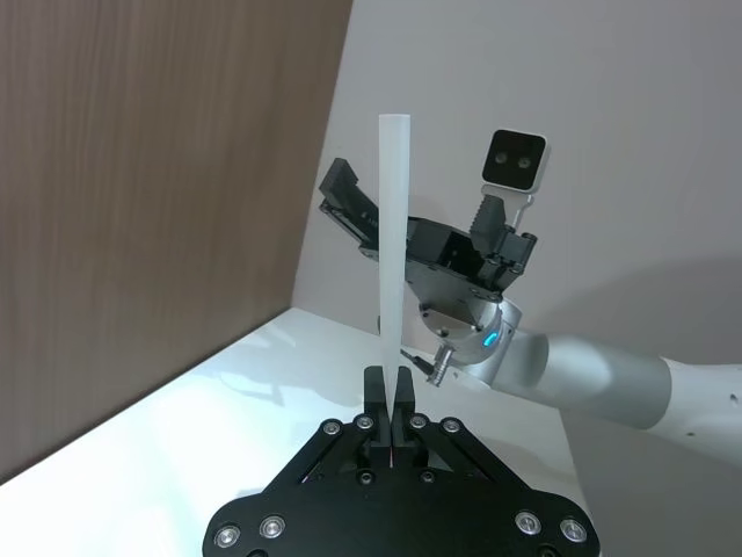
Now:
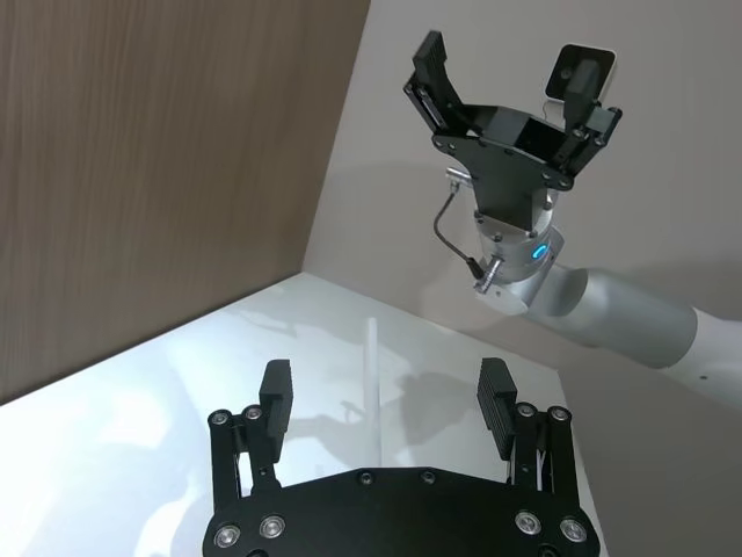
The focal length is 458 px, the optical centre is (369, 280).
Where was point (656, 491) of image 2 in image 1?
[663, 512]
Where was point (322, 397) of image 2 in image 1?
hidden
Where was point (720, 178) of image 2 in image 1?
[706, 197]
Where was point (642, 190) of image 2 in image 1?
[630, 213]
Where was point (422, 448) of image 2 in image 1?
hidden
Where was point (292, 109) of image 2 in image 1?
[272, 152]
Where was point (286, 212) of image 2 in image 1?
[272, 252]
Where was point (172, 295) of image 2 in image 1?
[157, 354]
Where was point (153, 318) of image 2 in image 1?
[138, 380]
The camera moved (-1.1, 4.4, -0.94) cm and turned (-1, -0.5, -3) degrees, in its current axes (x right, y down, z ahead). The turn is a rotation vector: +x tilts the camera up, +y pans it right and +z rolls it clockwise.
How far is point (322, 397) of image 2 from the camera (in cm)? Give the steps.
In image 1: hidden, so can't triangulate
Depth ≈ 50.8 cm
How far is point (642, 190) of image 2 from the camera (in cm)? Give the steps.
In image 1: (630, 213)
Lens distortion: small
Without the rotation = (630, 213) rotated by (1, 0.5, 3) degrees = (639, 218)
Disparity in y = 218 − 190 = 28 px
Pixels from centre = 218 − 280 = -62 px
Depth = (focal length × move down − pixels from centre × move ahead) / disparity = (458 × 4.4 − (-62) × (-0.94)) / 28 = (2015.2 − 58.28) / 28 = 1956.92 / 28 = 69.9 cm
